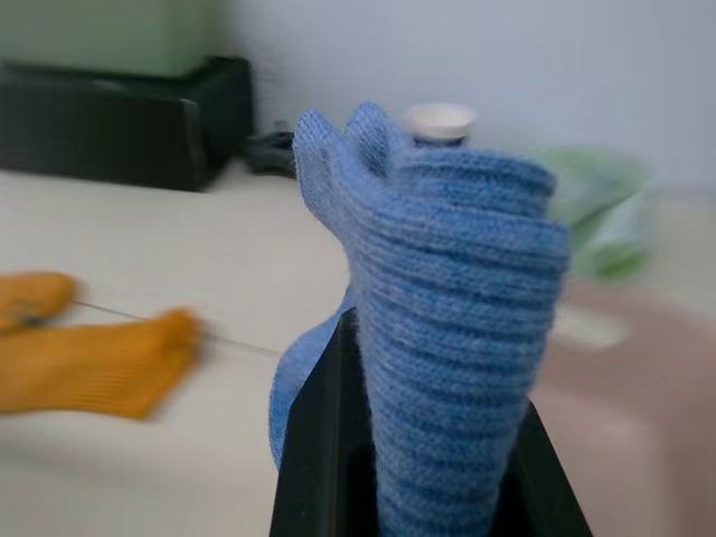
Input: Would you say the surface at (495, 280) lies more than 3 centimetres from where the camera is?
Output: yes
Input: Would you say the surface at (591, 208) lies more than 50 centimetres from where the camera is?
Output: no
Input: Would you say the surface at (312, 374) lies more than 10 centimetres from where the camera is?
Output: no
Input: Would you say the surface at (177, 375) lies more than 50 centimetres from where the camera is?
Output: no
Input: Would you say the surface at (369, 223) lies more than 3 centimetres from where the camera is?
Output: yes
Input: Would you say the surface at (244, 135) lies more than 30 centimetres from where the camera is?
Output: yes
Input: What distance is the surface at (464, 141) from the camera at, in cm? Number only.
Output: 52.6
